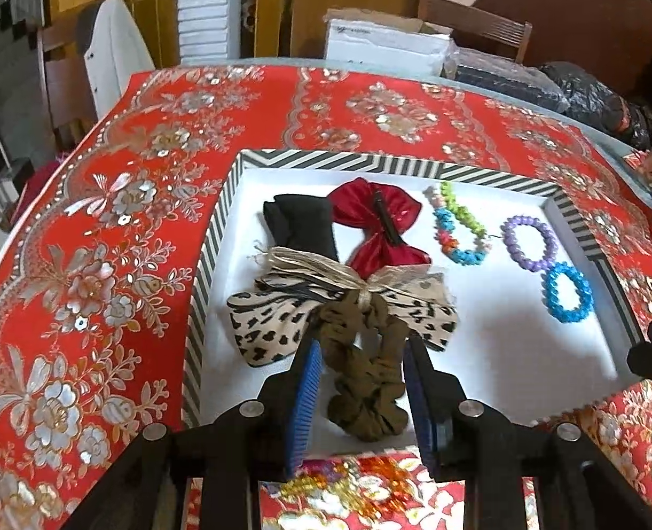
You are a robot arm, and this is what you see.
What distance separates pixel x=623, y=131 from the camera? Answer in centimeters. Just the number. 62.9
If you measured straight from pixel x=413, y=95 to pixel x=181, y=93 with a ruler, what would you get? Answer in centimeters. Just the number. 36.2
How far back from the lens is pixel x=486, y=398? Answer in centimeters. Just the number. 18.1
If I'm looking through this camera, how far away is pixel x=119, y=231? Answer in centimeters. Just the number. 24.8
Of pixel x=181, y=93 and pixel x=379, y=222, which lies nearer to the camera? pixel x=379, y=222
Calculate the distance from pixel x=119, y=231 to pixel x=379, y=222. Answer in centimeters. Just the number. 22.4
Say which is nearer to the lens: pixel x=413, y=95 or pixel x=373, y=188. pixel x=373, y=188
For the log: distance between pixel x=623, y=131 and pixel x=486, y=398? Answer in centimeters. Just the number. 104.4
